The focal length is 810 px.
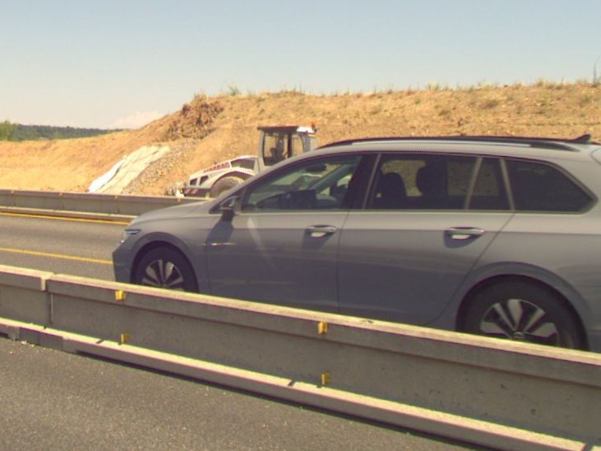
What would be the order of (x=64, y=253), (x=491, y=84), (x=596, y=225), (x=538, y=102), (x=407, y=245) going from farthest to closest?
(x=491, y=84)
(x=538, y=102)
(x=64, y=253)
(x=407, y=245)
(x=596, y=225)

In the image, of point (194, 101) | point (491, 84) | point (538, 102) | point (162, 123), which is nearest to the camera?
point (538, 102)

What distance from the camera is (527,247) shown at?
4.98 metres

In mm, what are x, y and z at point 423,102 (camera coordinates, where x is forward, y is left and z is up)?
(44172, -6247, 6328)

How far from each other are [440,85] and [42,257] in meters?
37.6

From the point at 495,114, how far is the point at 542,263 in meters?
37.3

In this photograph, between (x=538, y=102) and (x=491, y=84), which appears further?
(x=491, y=84)

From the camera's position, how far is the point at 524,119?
3992cm

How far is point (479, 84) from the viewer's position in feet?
145

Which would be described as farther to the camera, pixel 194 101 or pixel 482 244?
pixel 194 101

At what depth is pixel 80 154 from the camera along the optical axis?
240ft

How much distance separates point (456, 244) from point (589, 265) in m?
0.73

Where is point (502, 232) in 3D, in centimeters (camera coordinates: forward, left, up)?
(512, -115, -2)

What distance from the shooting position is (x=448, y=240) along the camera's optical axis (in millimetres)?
5239

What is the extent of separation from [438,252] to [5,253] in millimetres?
7037

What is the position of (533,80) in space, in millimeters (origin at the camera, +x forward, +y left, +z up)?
(43224, -11449, 7165)

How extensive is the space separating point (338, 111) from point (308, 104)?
2.40 metres

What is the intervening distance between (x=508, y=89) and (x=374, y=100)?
6.95m

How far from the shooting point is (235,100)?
55.8 metres

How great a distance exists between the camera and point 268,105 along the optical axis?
1942 inches

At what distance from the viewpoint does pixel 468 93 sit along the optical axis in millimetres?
43575

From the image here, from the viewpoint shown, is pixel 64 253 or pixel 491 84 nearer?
pixel 64 253

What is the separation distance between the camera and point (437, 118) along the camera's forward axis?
42.4 meters
